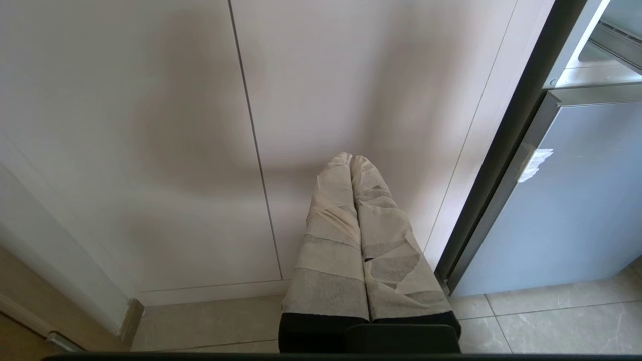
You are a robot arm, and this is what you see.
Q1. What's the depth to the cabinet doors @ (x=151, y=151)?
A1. ~64.0 centimetres

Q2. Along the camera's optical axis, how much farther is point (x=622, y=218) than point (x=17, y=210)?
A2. ~25.4 centimetres

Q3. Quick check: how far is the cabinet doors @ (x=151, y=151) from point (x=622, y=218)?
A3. ~118.2 centimetres

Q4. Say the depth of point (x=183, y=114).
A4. ~59.3 centimetres

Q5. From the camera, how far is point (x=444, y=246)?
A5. ~104.4 centimetres

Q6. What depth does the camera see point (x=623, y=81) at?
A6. ~63.8 centimetres

